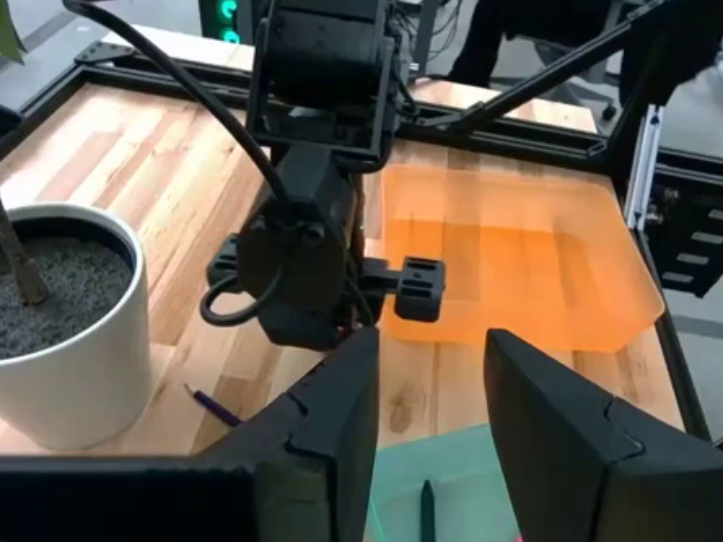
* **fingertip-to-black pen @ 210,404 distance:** 35.7 centimetres
